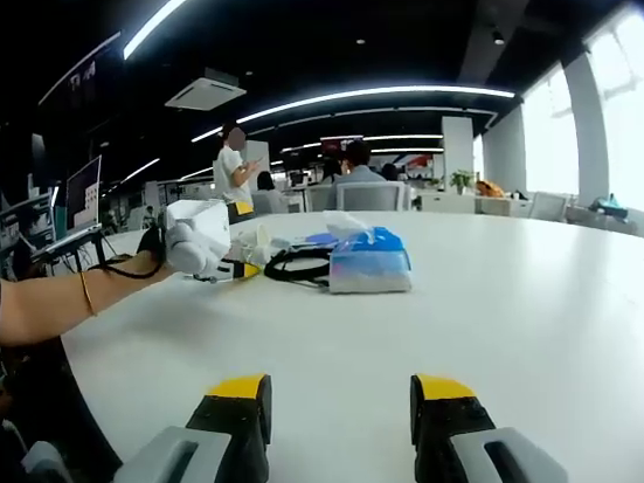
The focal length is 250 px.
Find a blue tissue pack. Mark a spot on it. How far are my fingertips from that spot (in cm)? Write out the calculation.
Where the fingertips would meet: at (351, 368), depth: about 12.8 cm
Blue tissue pack: at (372, 260), depth: about 29.5 cm
Ahead = object depth - fingertip depth = 29.5 - 12.8 = 16.7 cm
Right of the fingertips: about 3.9 cm
Down from the fingertips: about -6.4 cm
Distance = sqrt(ahead^2 + right^2 + down^2) = sqrt(16.7^2 + 3.9^2 + (-6.4)^2) = 18.3 cm
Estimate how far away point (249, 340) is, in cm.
22.1
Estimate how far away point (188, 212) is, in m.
0.220
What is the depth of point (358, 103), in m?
4.391
